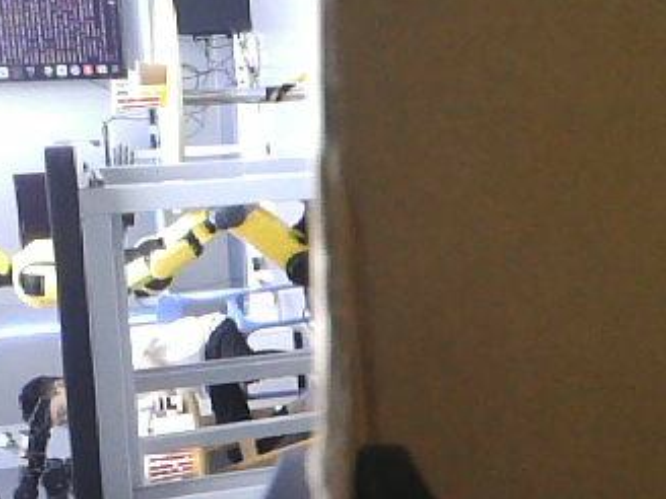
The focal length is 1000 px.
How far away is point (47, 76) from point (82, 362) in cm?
361.1

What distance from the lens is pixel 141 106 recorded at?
3.489 meters

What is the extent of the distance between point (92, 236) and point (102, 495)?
17.27 inches

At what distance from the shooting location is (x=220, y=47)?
4.977m

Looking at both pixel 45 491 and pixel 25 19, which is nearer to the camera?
pixel 45 491

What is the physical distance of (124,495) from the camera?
5.681 feet

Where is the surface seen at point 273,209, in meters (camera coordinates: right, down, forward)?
(-0.214, -0.141, 3.576)

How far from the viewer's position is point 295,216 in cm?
358.4

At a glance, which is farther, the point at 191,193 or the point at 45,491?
the point at 45,491

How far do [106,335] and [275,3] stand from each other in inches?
130.19

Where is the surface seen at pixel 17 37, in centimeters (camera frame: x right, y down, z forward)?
(-151.8, -102.2, 486.9)

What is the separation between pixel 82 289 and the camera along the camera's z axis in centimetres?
159.7

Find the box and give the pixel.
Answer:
(648,226)

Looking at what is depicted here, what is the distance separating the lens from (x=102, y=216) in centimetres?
165.5

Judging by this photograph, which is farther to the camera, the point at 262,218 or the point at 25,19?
the point at 25,19

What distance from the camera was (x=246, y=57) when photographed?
4.896m

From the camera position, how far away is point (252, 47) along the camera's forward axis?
4.906m

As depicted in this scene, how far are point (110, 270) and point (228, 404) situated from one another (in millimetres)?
2156
